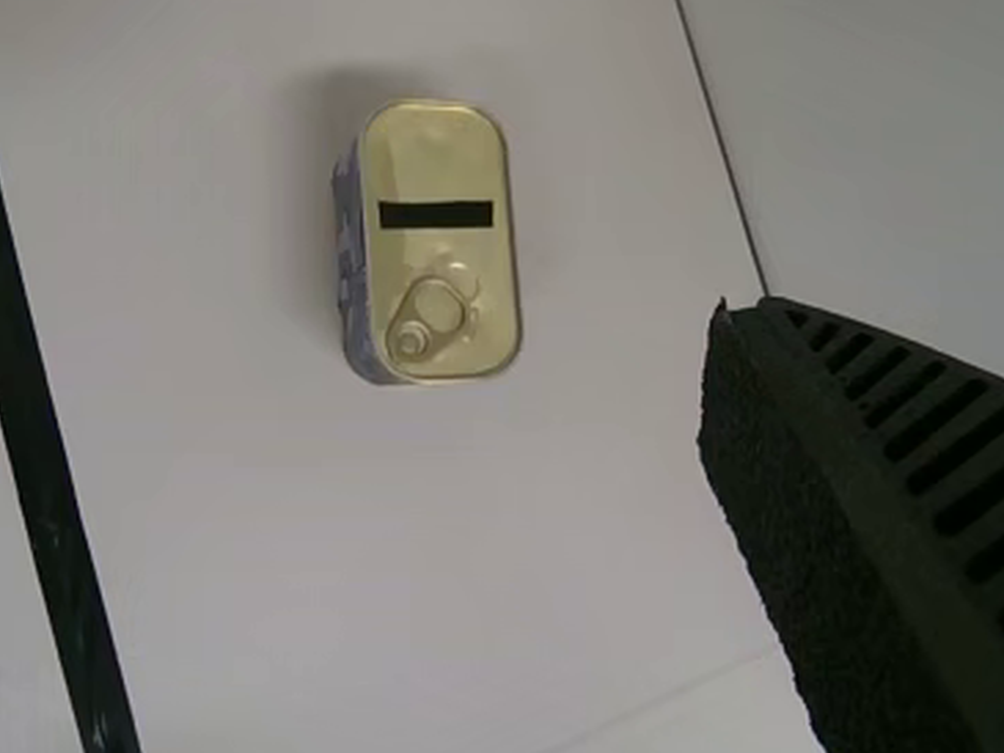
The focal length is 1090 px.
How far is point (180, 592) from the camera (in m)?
0.37
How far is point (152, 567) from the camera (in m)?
0.37
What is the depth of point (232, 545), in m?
0.38
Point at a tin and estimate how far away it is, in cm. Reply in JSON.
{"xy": [444, 251], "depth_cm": 38.2}
